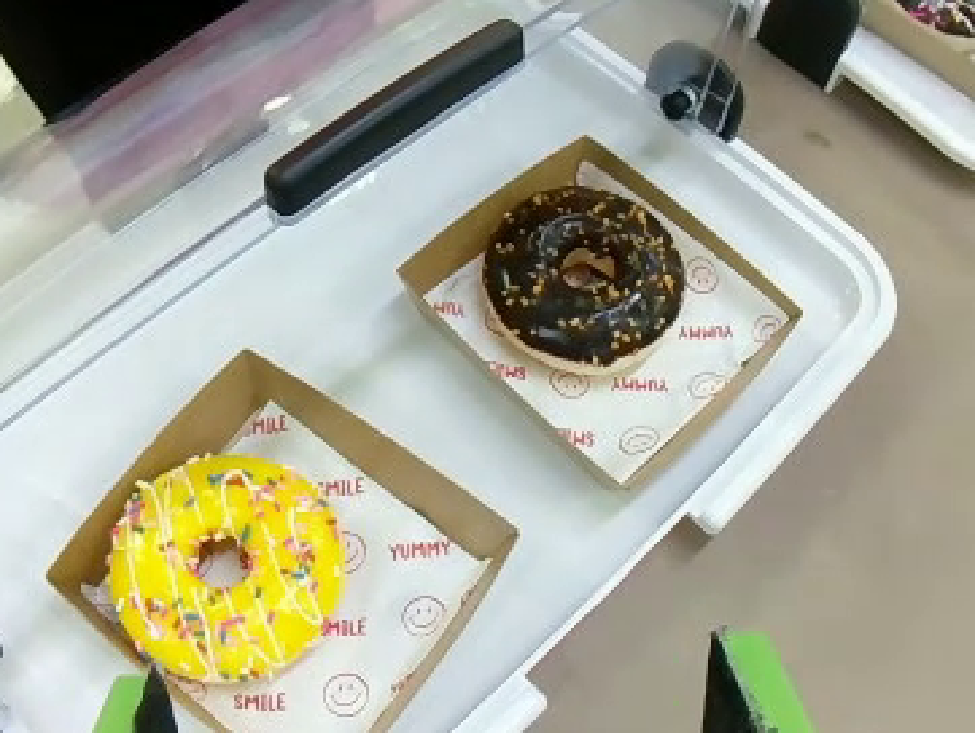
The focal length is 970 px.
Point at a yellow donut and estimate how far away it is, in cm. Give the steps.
Location: (203, 631)
Edge pixels: (111, 568), (343, 568)
Span in pixels = 343 - 111 = 232 px
Real span ≈ 9.1 cm
Distance from the camera = focal length × real span / span in pixels = 970 × 9.1 / 232 = 38.0 cm
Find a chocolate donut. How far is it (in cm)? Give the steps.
Location: (580, 268)
Edge pixels: (501, 222), (664, 331)
Span in pixels = √((664 - 501)² + (331 - 222)²) = 196 px
Real span ≈ 9.1 cm
Distance from the camera = focal length × real span / span in pixels = 970 × 9.1 / 196 = 45.0 cm
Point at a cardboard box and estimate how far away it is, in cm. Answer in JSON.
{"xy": [249, 381], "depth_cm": 41.3}
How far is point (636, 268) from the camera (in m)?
0.43
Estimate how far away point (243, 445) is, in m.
0.42
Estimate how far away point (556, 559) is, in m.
0.40
